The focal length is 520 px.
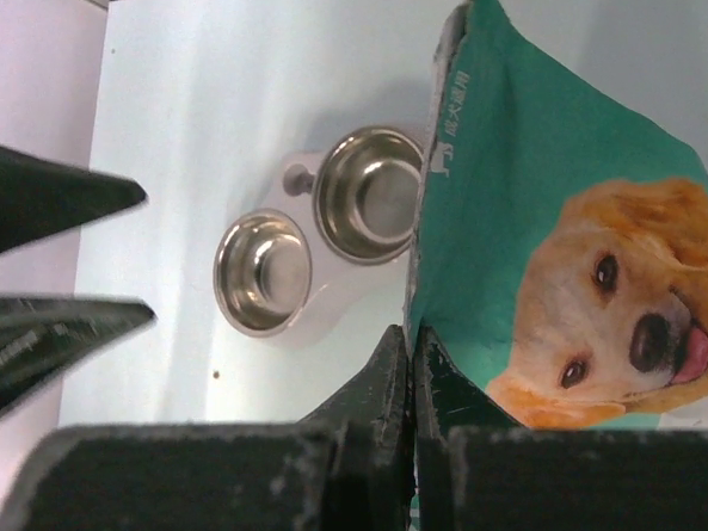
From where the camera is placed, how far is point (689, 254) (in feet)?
0.627

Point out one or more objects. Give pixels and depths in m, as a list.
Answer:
- bag [413, 345]: 0.124 m

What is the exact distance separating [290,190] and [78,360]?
35.1 cm

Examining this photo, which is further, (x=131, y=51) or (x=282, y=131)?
(x=131, y=51)

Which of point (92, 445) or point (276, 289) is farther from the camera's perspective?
point (276, 289)

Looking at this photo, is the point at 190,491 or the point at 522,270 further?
the point at 522,270

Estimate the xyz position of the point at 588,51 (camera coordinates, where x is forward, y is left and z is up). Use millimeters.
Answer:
(433, -206, 189)

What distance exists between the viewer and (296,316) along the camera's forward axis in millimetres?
529

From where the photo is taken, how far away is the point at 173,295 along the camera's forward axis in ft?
2.294

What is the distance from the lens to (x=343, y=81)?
1.886 feet

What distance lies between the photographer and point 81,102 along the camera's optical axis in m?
0.847

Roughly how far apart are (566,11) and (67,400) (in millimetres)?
836

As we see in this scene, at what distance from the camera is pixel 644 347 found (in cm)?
18.9

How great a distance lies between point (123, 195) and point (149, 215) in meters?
0.502

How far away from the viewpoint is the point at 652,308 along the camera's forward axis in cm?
19.0

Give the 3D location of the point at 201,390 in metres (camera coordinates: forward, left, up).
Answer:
(0.661, 0.188, -0.156)

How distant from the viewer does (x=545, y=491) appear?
3.0 centimetres

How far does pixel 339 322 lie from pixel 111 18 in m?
0.612
